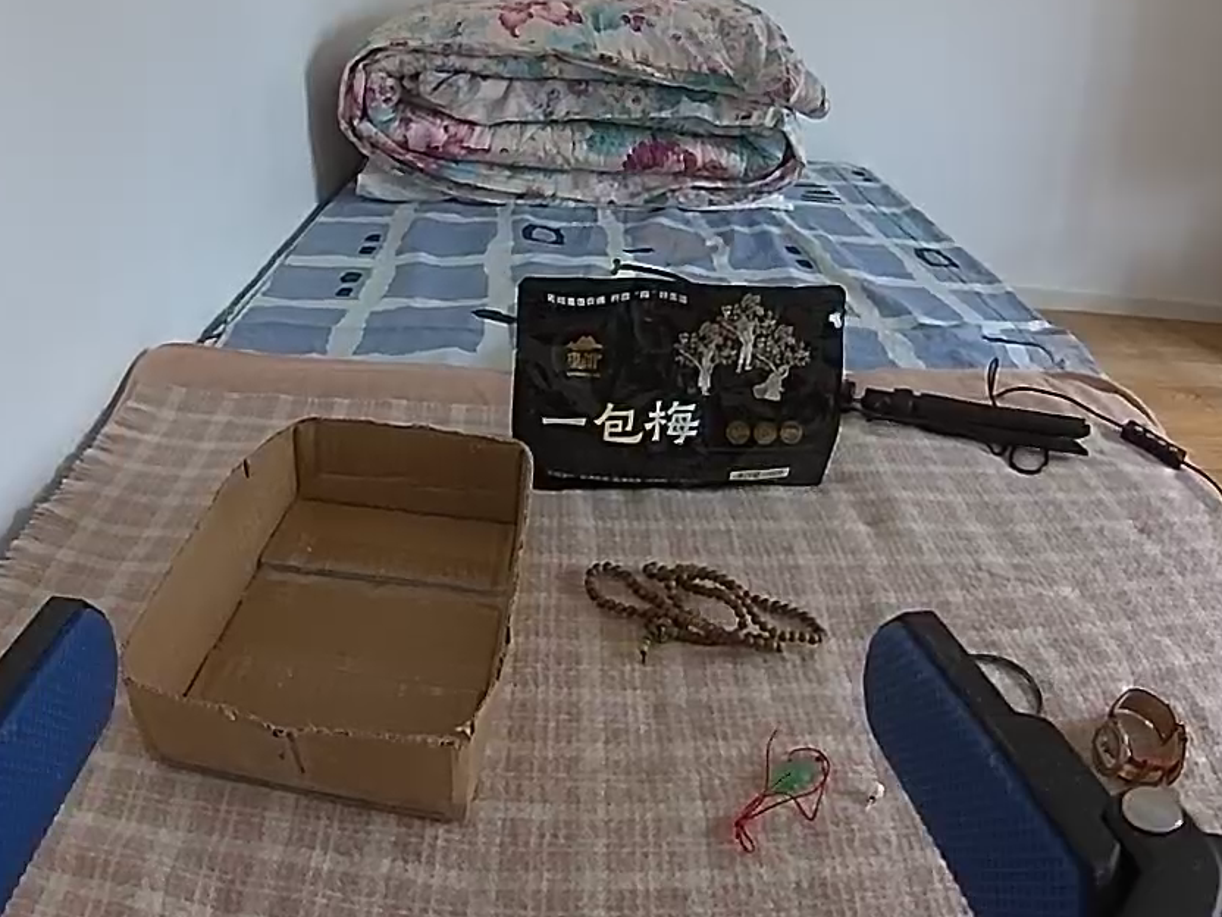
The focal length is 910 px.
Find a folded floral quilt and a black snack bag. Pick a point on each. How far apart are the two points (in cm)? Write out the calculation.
Folded floral quilt: pixel (582, 99), depth ~ 133.0 cm
Black snack bag: pixel (679, 379), depth ~ 62.2 cm
Difference across the image ~ 40.4 cm
Depth difference = 133.0 - 62.2 = 70.8 cm
Total distance = sqrt(difference across the image**2 + depth difference**2) = sqrt(40.4**2 + 70.8**2) = 81.5 cm
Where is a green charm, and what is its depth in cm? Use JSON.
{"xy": [785, 788], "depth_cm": 38.9}
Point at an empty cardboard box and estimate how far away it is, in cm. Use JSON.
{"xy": [332, 615], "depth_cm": 50.7}
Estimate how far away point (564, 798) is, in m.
0.393
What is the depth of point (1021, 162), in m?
1.752
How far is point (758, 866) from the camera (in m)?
0.349
